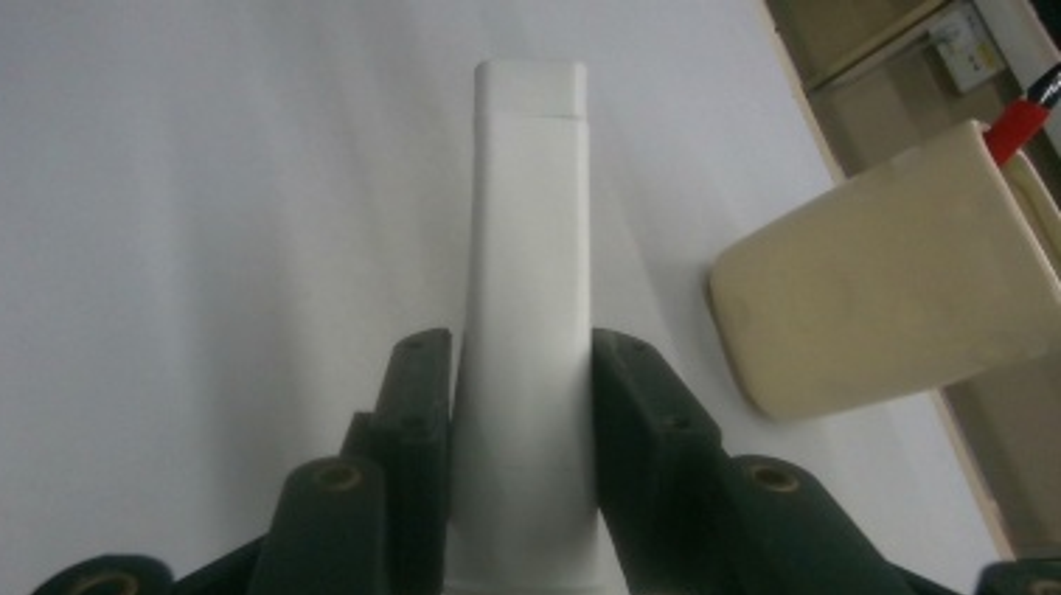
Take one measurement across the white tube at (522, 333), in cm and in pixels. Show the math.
True size ≈ 1.7 cm
Edges: (464, 333), (590, 333)
Size in pixels = 590 - 464 = 126 px
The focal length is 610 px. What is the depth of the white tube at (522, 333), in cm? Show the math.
Distance from the camera = focal length * true size / size in pixels = 610 * 1.7 / 126 = 8.2 cm
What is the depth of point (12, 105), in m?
0.14
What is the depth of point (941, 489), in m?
0.36
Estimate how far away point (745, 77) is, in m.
0.41
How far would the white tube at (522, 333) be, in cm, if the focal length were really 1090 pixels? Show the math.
Distance from the camera = focal length * true size / size in pixels = 1090 * 1.7 / 126 = 14.7 cm
